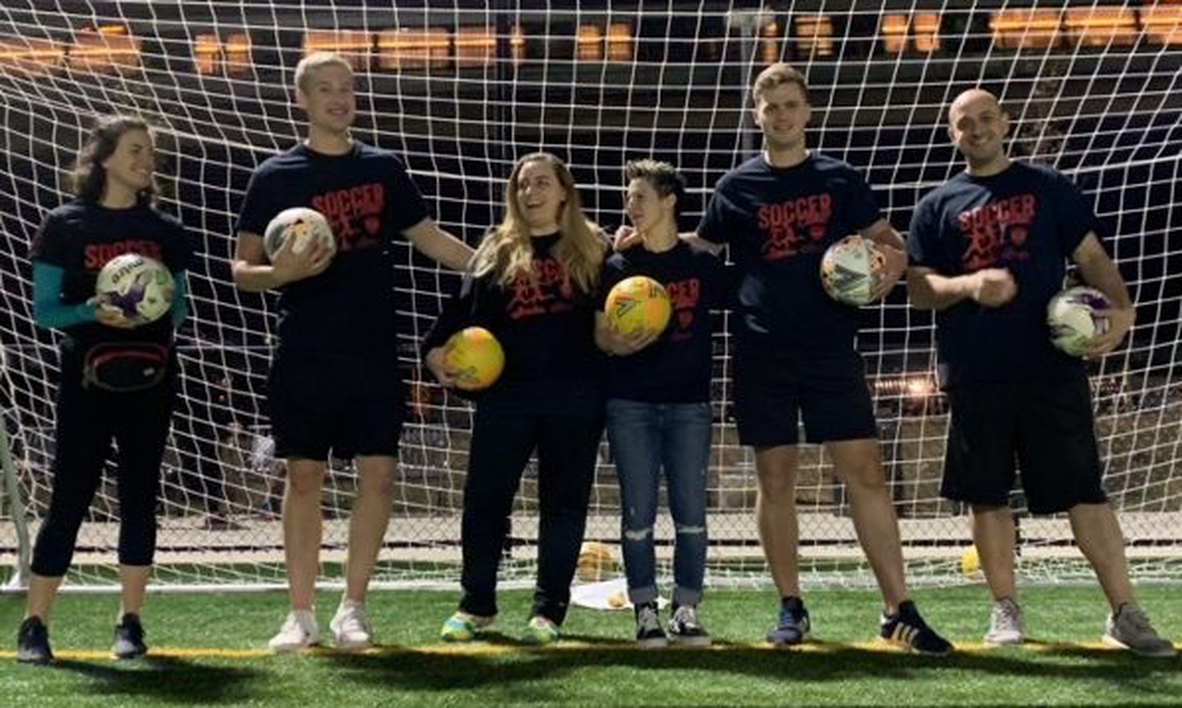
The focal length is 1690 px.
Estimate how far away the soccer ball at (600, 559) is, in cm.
736.3
